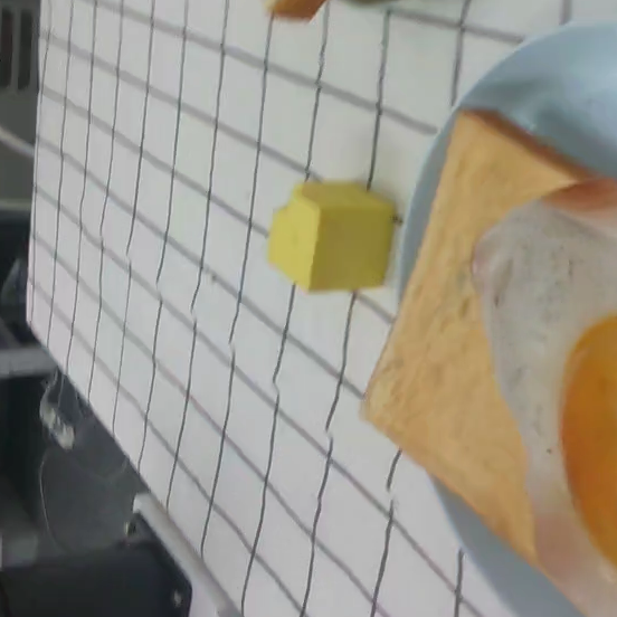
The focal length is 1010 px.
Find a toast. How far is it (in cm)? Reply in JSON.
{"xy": [434, 405], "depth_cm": 32.5}
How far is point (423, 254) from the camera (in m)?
0.325
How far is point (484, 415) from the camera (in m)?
0.309
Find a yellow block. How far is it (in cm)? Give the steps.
Location: (330, 240)
Opposite edges: (331, 182), (331, 290)
Span in pixels = 290 - 182 = 108 px
Physical span ~ 4.3 cm
Distance from the camera = focal length * physical span / span in pixels = 1010 * 4.3 / 108 = 40.2 cm
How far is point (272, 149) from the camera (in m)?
0.487
